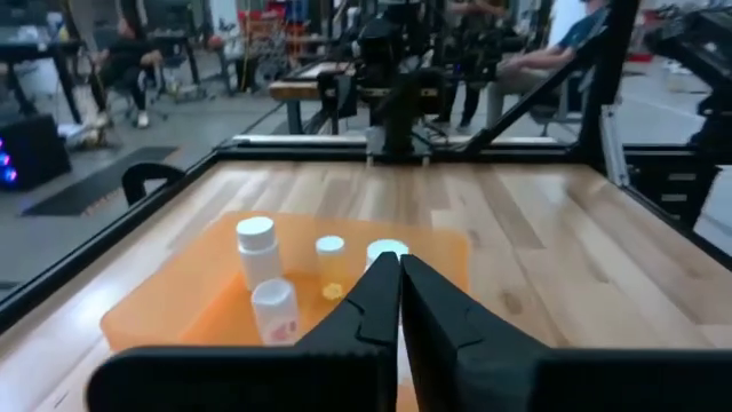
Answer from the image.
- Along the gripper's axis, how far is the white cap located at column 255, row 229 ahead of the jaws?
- 23.7cm.
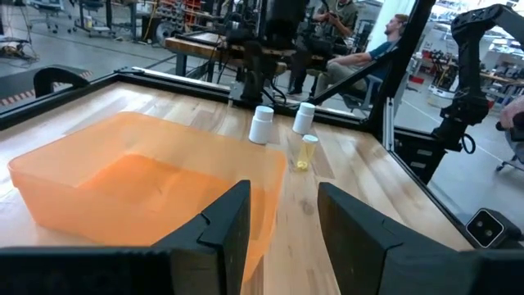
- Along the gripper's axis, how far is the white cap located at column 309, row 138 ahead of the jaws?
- 36.9cm.
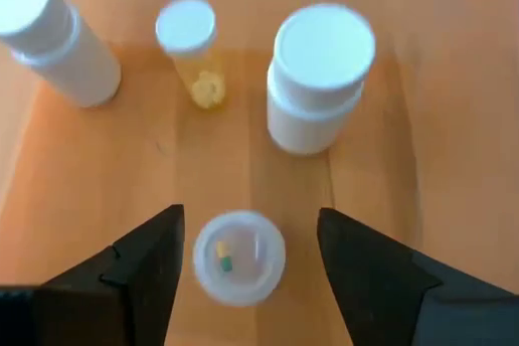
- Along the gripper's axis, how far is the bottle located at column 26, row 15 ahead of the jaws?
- 5.9cm.
